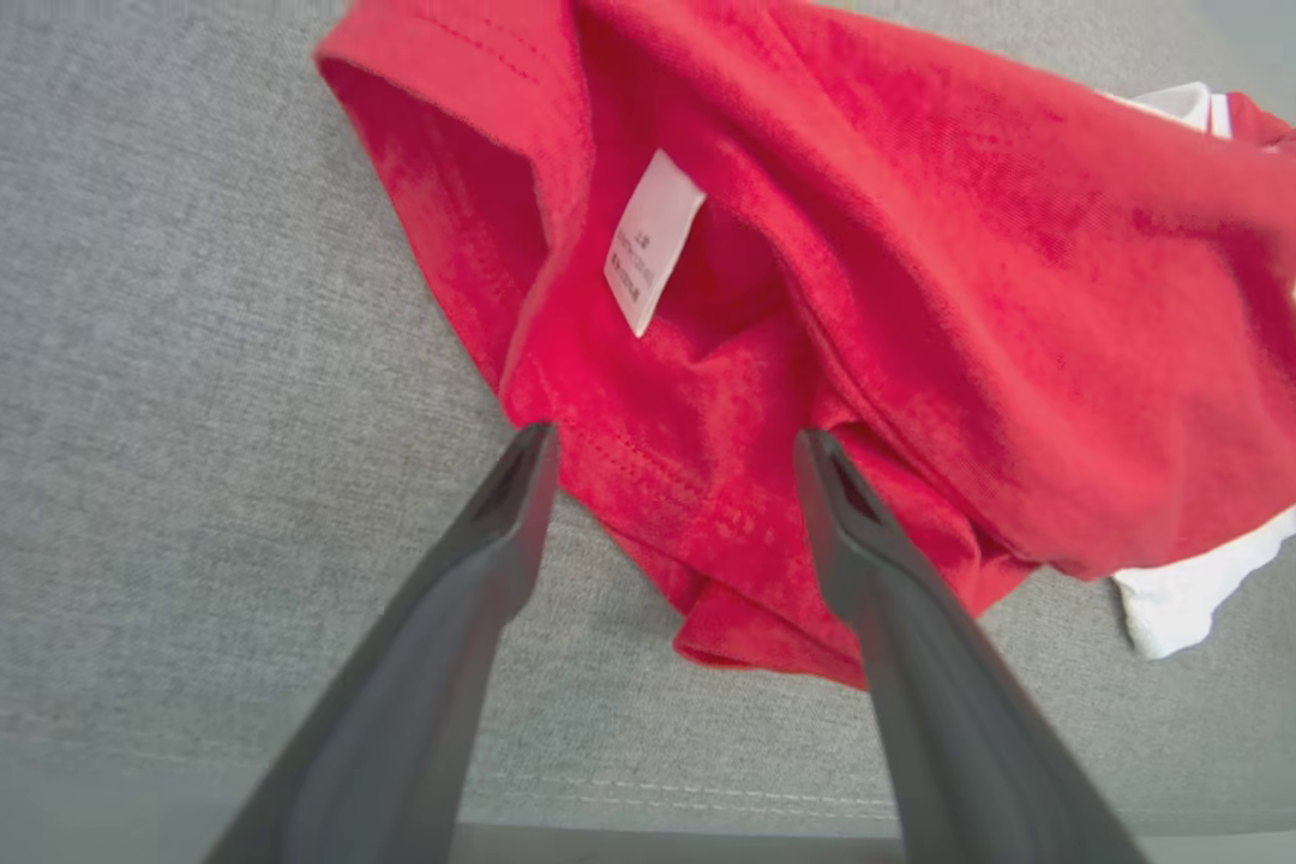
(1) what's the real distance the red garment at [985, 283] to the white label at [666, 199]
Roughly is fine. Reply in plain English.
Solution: Best guess: 6 centimetres.
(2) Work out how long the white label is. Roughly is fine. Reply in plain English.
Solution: Looks like 3 centimetres.
